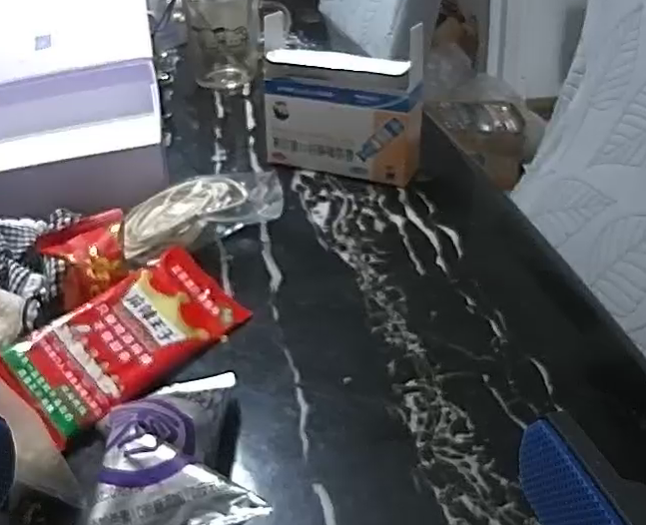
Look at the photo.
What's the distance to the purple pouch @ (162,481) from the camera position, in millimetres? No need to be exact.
185mm

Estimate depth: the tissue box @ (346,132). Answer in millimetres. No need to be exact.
451mm

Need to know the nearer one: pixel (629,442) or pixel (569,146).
pixel (629,442)

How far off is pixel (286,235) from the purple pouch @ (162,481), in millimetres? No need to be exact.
240mm

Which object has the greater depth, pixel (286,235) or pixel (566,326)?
pixel (286,235)

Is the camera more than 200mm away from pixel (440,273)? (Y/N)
Y

